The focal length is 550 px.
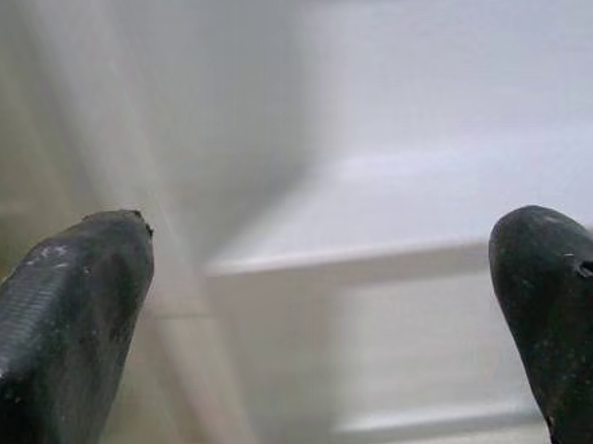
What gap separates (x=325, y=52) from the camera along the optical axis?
29.1 cm

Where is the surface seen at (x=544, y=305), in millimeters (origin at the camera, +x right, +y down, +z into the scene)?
(38, 13, 82)

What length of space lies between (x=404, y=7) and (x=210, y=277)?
178 mm

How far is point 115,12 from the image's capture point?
0.862ft

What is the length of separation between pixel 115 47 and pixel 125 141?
58mm

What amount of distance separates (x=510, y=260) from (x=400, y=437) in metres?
0.459

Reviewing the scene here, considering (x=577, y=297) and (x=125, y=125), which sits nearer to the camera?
(x=577, y=297)

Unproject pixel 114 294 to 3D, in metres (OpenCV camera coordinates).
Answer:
(-0.028, 0.011, 0.083)

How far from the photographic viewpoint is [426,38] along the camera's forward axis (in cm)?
29.0

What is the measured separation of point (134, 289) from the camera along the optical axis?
9.3cm

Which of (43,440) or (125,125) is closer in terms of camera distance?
(43,440)

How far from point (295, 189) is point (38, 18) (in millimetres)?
167

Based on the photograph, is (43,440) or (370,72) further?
(370,72)

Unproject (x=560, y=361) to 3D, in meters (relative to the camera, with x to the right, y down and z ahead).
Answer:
(0.038, 0.020, 0.079)

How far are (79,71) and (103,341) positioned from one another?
248 mm

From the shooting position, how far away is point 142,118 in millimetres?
302

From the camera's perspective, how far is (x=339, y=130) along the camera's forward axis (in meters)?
0.320

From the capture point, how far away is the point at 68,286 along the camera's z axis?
68mm

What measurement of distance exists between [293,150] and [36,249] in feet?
0.836

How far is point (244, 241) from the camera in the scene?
31.1cm

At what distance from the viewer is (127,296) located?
0.295ft
